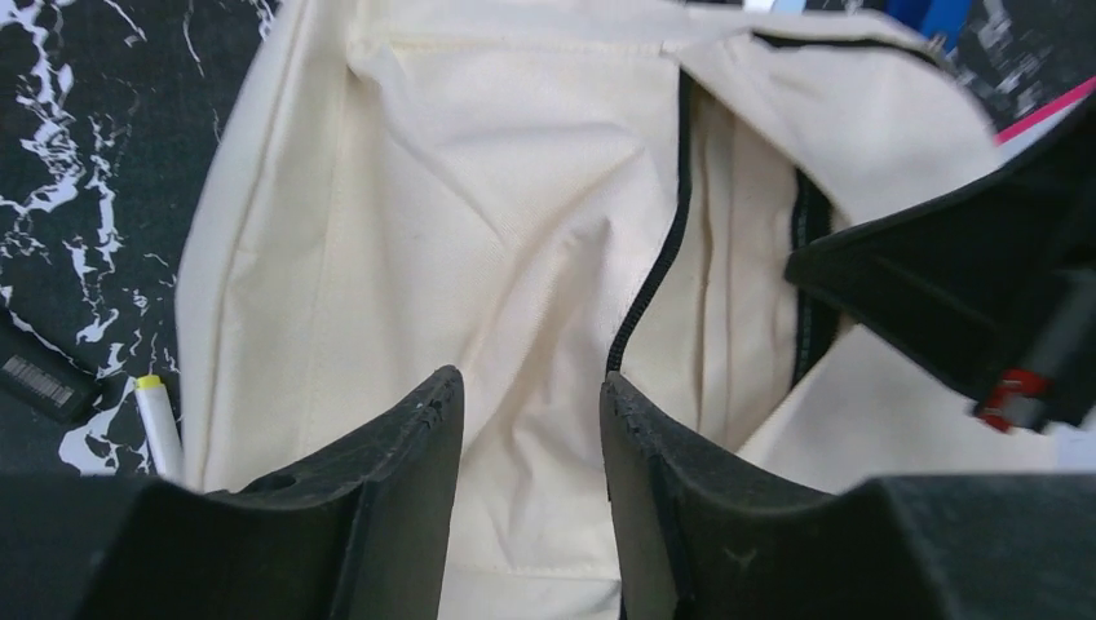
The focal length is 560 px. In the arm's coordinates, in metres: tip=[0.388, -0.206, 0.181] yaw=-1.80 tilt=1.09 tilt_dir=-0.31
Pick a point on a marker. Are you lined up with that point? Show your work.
Marker: at (154, 406)
Where the gripper would land if lowered vertically: (503, 398)
Gap right in the image ≈ -0.166 m
Gap up in the image ≈ -0.001 m
Image right, in the arm's axes = (cos(yaw), sin(yaw)) = (cos(-1.80), sin(-1.80)) = (-0.227, -0.974)
Image up, in the arm's axes = (-sin(yaw), cos(yaw)) = (0.974, -0.227)
Move = gap right * image right + gap up * image up = -0.166 * (-0.227, -0.974) + (-0.001) * (0.974, -0.227) = (0.037, 0.162) m
Target = tip + move = (0.388, -0.206) + (0.037, 0.162) = (0.425, -0.044) m
Distance to move = sqrt(0.037^2 + 0.162^2) = 0.166 m
Lined up (within 0.02 m)? 0.166 >= 0.02, so no
